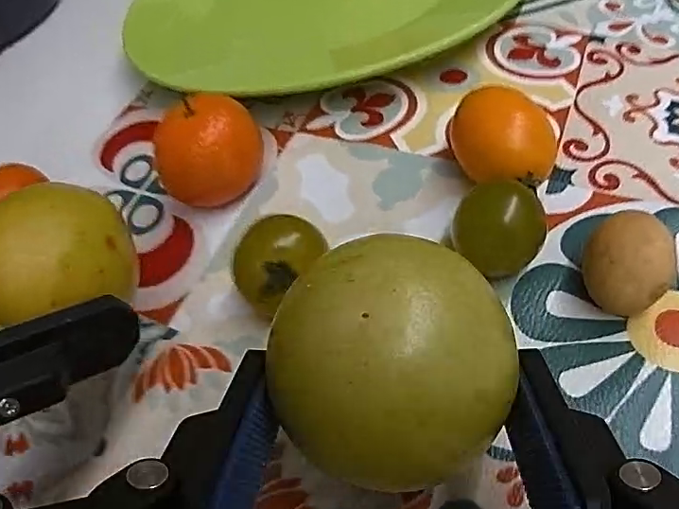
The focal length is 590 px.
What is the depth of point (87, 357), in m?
0.117
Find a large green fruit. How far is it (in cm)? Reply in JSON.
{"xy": [391, 347], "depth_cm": 8.8}
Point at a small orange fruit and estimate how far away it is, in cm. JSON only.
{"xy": [206, 142], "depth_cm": 19.0}
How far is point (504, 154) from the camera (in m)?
0.175
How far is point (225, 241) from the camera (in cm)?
20.0
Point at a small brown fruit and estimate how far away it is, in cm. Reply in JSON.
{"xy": [632, 254], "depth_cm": 14.6}
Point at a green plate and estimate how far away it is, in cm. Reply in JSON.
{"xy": [238, 18], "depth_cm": 29.1}
